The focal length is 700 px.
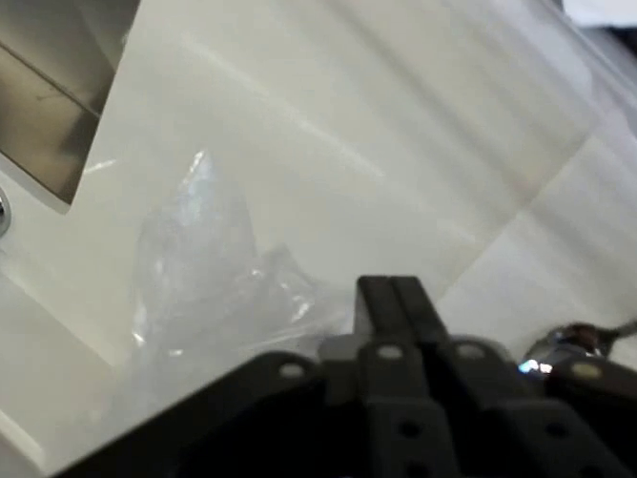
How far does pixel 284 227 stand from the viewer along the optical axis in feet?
1.576

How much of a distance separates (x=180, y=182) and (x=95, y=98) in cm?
25.9

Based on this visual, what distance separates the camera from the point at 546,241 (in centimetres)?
41.2

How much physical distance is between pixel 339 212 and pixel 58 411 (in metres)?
0.287

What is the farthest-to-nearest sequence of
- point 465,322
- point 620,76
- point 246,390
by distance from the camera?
1. point 465,322
2. point 620,76
3. point 246,390

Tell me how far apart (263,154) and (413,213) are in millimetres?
108

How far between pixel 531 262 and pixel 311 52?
0.182m

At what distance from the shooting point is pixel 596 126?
38.2 cm

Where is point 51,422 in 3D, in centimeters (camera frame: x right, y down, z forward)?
(-21.3, 14.7, 54.1)

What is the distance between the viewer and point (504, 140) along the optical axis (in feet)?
1.327

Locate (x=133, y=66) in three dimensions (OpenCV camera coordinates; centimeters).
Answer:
(-13.2, -12.3, 49.1)

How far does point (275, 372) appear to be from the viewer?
0.385 feet

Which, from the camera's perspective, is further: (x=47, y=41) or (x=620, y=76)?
(x=47, y=41)

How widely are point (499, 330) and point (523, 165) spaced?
0.104 m

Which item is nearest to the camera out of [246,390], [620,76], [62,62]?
[246,390]

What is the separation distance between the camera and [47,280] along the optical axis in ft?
1.926

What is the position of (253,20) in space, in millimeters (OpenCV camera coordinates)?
(-42, -138, 444)

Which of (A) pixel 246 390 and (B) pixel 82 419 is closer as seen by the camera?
(A) pixel 246 390

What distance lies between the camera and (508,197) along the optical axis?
413mm

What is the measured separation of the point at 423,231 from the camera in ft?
1.445

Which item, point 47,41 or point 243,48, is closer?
point 243,48

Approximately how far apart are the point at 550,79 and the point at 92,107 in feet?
1.575

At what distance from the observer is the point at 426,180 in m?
0.430
